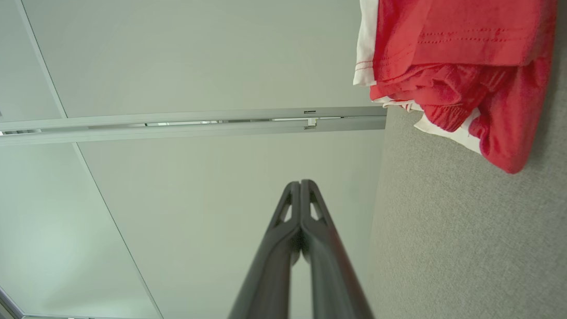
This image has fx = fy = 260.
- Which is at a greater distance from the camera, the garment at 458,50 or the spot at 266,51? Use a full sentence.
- Of the garment at 458,50 and the spot at 266,51, the more distant from the viewpoint is the spot at 266,51.
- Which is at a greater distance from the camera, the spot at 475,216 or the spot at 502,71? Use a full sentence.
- Of the spot at 475,216 and the spot at 502,71, the more distant from the viewpoint is the spot at 475,216.
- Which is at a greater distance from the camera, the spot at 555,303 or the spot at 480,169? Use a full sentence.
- Of the spot at 555,303 and the spot at 480,169, the more distant from the viewpoint is the spot at 480,169.
